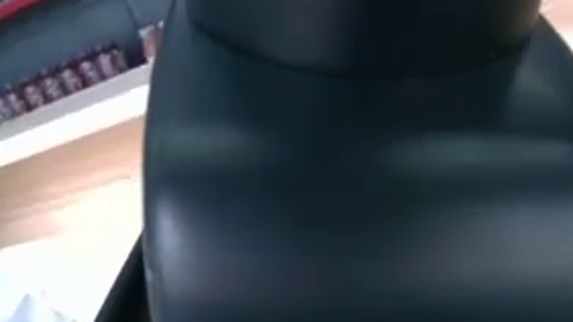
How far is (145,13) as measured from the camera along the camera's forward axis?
7.058ft

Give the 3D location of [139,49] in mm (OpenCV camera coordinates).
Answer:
(-466, -346, 2172)

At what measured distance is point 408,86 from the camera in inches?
2.13

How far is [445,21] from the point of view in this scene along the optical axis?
5.3 centimetres

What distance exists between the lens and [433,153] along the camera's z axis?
50 mm

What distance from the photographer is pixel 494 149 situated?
0.050 m

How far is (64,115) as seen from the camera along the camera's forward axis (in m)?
0.520

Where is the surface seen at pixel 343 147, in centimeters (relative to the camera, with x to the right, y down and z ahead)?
(0.4, -0.1, 4.9)

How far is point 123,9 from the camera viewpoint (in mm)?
2124

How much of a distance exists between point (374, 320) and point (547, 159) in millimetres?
17

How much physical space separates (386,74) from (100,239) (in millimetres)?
454

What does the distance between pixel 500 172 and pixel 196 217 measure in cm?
2.2

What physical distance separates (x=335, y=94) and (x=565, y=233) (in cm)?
2.0

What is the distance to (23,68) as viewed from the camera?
2.235m

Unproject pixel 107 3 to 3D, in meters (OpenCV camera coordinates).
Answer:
(-0.554, -0.481, 2.122)

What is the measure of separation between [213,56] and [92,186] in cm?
63.3

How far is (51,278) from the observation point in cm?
46.2
